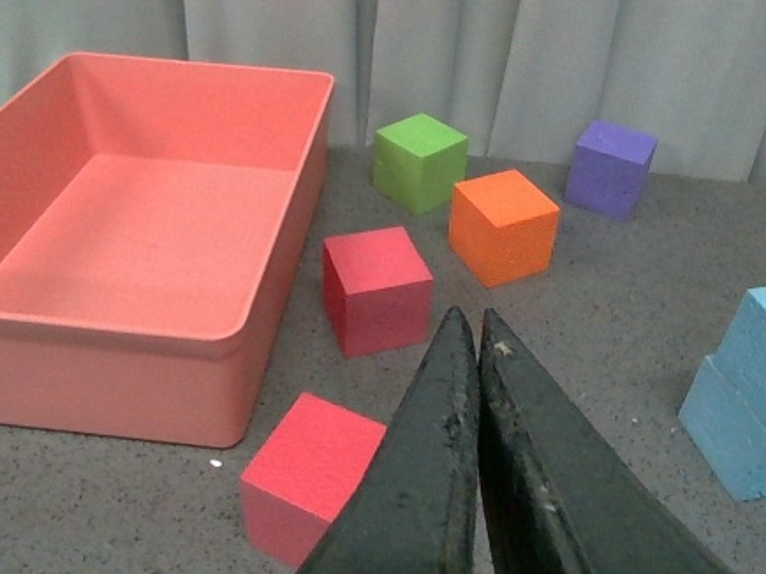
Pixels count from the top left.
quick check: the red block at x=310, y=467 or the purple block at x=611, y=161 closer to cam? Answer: That would be the red block.
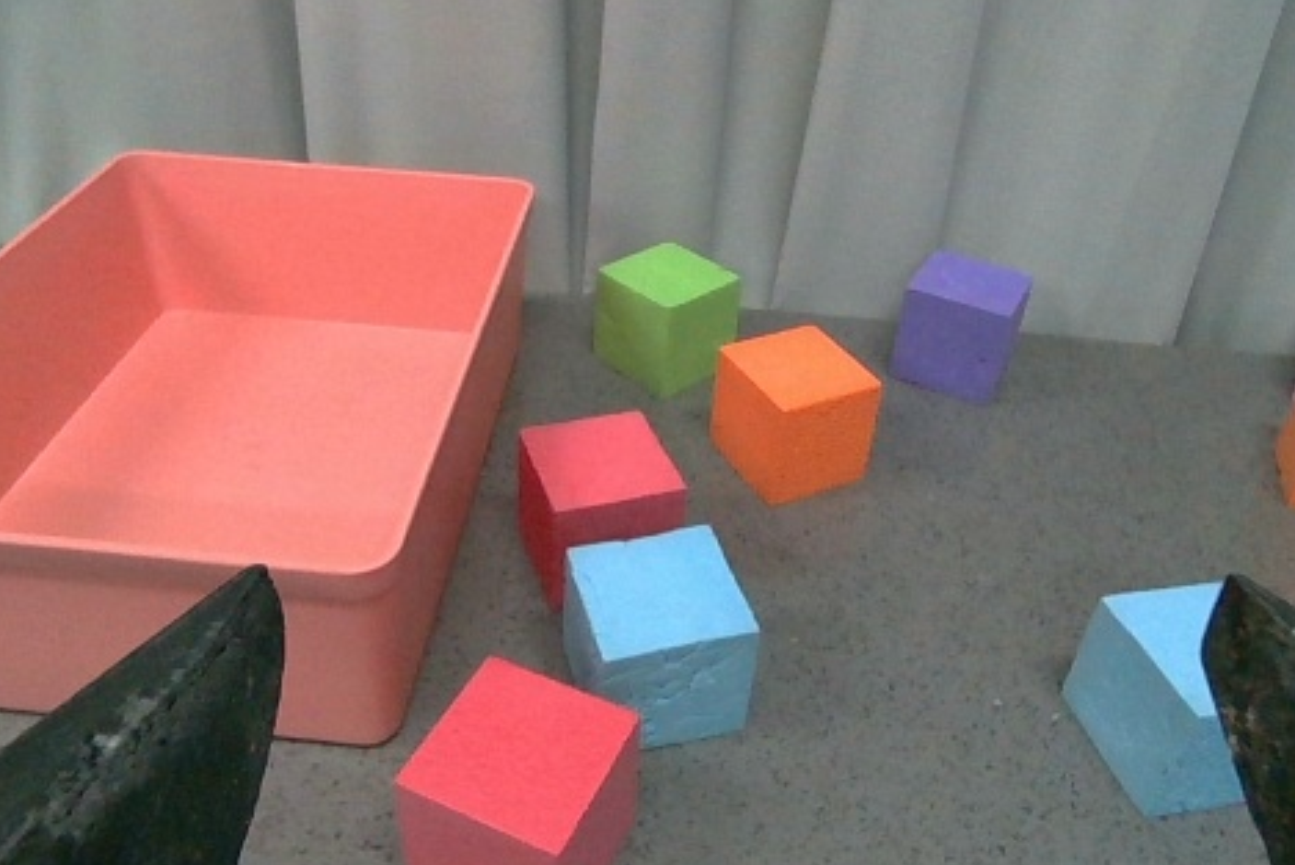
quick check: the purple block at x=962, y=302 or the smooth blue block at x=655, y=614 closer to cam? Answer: That would be the smooth blue block.
